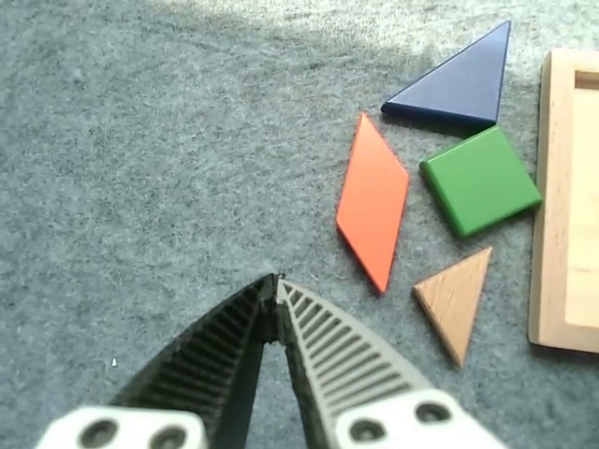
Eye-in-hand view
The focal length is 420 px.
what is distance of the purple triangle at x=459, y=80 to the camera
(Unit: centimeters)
17.7 centimeters

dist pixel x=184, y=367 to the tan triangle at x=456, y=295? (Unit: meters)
0.113 meters

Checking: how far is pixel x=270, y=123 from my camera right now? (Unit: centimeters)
19.0 centimeters

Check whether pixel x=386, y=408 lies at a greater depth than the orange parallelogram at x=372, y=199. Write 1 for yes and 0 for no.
0

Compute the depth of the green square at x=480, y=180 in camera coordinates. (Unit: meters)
0.170 meters

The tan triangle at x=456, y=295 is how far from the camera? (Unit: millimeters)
164 millimeters

